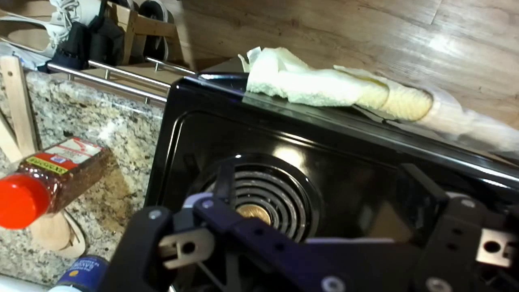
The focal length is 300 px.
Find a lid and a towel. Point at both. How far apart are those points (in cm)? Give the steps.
Lid: pixel (24, 194), depth ≈ 30.1 cm
Towel: pixel (420, 104), depth ≈ 41.4 cm
Offset in the image plane ≈ 47.3 cm
Depth offset = 41.4 - 30.1 = 11.3 cm
Distance = sqrt(offset in the image plane^2 + depth offset^2) = sqrt(47.3^2 + 11.3^2) = 48.6 cm
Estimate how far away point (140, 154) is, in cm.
43.9
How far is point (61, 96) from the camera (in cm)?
41.2
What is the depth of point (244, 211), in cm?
39.2
